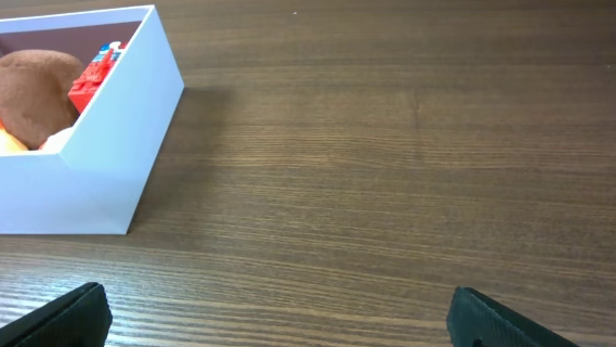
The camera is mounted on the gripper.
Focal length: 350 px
[request] In the wrist image, what vertical offset does the brown plush have from the end effector's pointing axis (m)?
[reply] up 0.024 metres
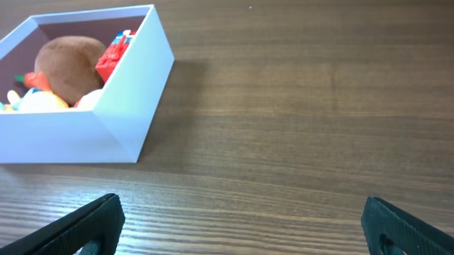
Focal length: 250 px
[request] In the wrist image, what vertical offset does the brown plush have from the end effector's pointing axis (m)?
[reply] up 0.016 metres
